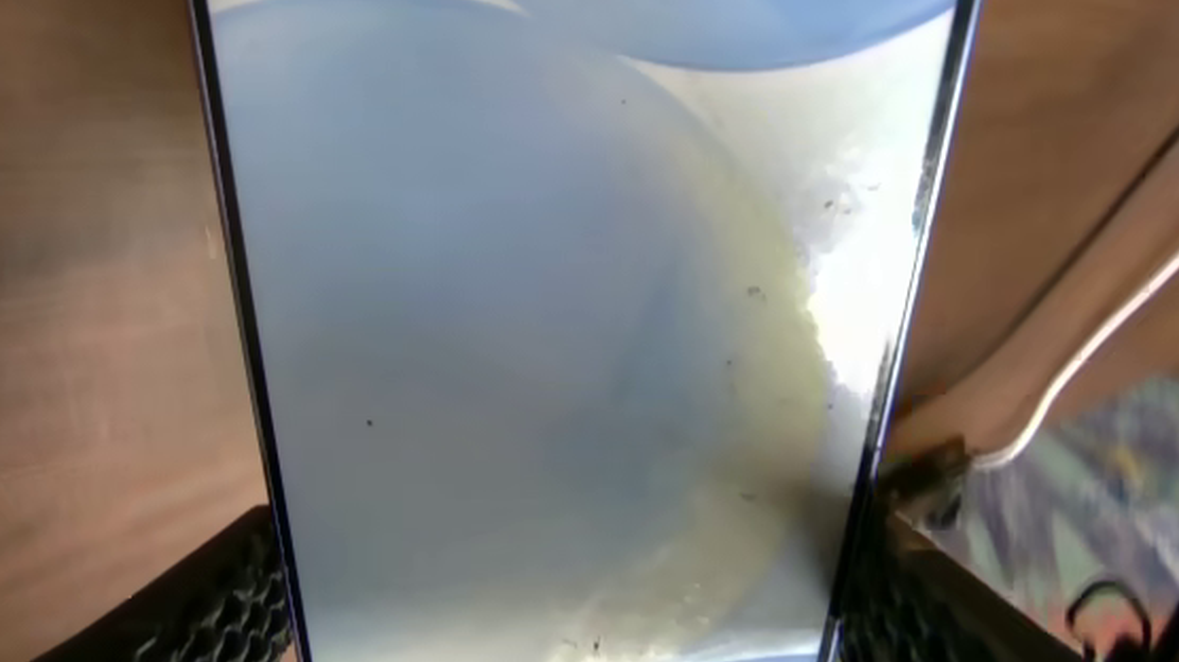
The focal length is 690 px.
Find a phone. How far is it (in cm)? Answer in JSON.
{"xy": [577, 128], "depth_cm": 7.1}
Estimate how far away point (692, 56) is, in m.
0.068
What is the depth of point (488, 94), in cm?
6.9
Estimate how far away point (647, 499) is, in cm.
8.7
